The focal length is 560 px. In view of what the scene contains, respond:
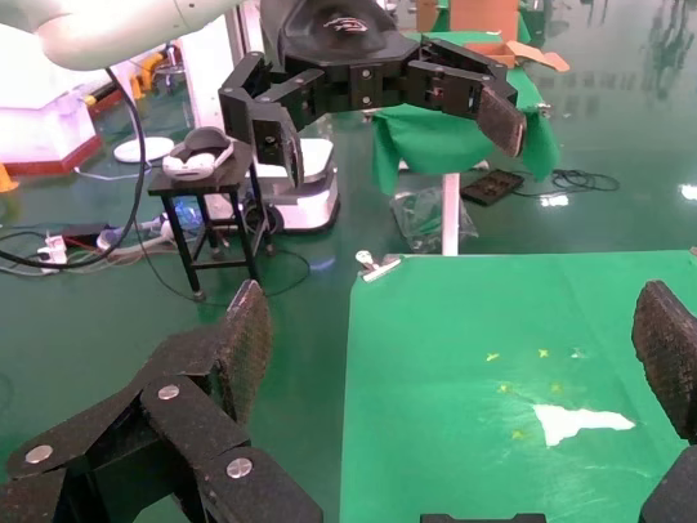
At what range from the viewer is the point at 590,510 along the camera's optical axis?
0.521 meters

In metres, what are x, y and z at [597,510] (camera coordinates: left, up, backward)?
(-0.242, -0.243, -0.520)

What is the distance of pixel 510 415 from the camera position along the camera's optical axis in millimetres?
628

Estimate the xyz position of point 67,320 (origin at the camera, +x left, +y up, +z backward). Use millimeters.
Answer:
(898, -189, -1921)

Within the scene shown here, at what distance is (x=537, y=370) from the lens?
2.225ft

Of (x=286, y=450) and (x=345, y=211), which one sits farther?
(x=345, y=211)

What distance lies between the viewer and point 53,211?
249.9 cm

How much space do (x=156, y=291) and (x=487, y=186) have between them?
4.917 ft

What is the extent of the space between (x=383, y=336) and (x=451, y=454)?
20.5cm

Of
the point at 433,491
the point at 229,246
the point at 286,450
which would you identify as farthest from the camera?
the point at 229,246

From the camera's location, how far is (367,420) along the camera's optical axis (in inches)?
25.36

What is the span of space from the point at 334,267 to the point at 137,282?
69.0 cm

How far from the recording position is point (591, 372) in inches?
26.24

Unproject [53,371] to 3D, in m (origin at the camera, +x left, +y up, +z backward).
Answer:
(0.845, -0.318, -1.723)

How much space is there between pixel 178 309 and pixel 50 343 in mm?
377

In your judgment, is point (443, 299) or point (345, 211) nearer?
point (443, 299)

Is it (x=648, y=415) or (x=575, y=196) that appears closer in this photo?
(x=648, y=415)

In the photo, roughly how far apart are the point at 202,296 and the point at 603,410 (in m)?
1.548

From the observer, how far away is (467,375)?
0.685 meters

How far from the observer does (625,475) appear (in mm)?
545

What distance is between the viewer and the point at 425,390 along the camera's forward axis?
67.1cm

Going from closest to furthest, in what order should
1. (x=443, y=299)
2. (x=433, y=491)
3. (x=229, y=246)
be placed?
(x=433, y=491) < (x=443, y=299) < (x=229, y=246)

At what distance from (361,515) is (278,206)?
1798 millimetres
